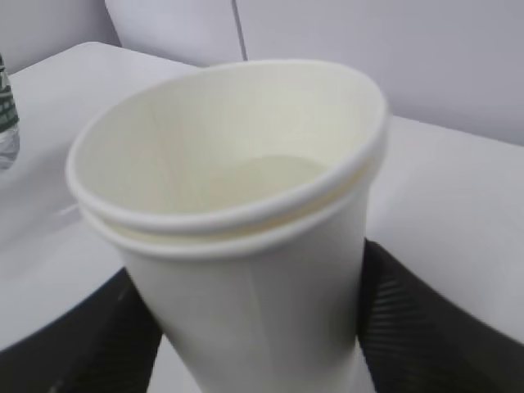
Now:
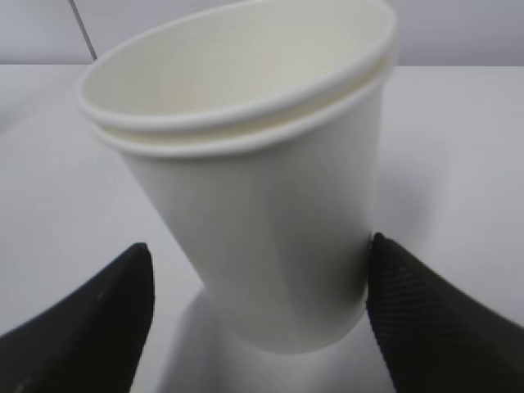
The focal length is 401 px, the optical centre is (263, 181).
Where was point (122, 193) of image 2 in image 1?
hidden
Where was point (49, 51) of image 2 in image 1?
[205, 55]
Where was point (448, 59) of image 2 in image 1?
out of view
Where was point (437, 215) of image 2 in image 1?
out of view
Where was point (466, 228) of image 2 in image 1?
out of view
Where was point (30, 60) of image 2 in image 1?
[187, 58]
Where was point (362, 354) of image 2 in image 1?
out of view
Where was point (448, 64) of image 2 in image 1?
out of view
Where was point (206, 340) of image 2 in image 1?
out of view
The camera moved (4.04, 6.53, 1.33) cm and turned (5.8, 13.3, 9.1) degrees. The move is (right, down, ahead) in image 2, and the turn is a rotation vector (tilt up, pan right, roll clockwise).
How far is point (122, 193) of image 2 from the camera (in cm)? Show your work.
In image 1: hidden, so can't triangulate
Estimated depth: about 21.7 cm
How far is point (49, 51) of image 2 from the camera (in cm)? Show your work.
In image 1: (205, 55)
Lens distortion: small
Without the rotation = (205, 55) rotated by (-5.8, -13.3, -9.1) degrees = (91, 110)
Shift in y = 110 - 51 = 59 px
Pixels from centre = 110 - 181 = -71 px
Depth = (focal length * move down - pixels from centre * move ahead) / shift = (401 * 6.53 - (-71) * 1.33) / 59 = (2618.53 - (-94.43)) / 59 = 2712.96 / 59 = 46.0 cm
